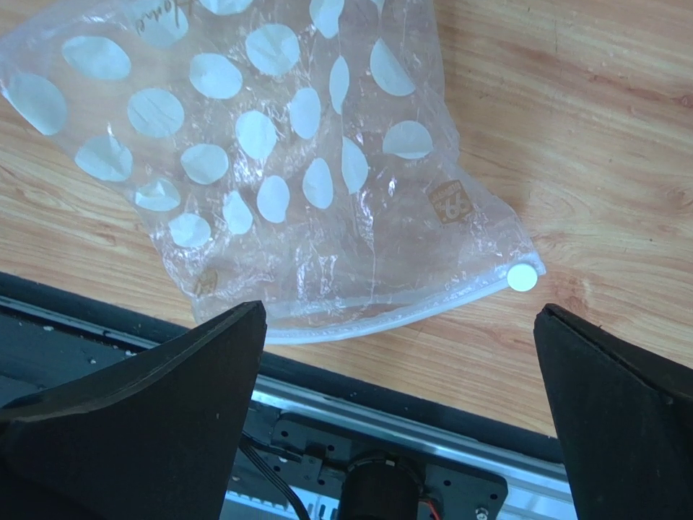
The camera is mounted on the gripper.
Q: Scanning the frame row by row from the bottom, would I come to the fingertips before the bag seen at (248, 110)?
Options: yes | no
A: yes
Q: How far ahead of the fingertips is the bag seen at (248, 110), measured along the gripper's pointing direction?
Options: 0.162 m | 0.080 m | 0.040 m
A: 0.162 m
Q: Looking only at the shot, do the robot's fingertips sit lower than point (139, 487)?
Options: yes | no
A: no
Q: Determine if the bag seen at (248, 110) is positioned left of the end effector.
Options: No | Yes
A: Yes
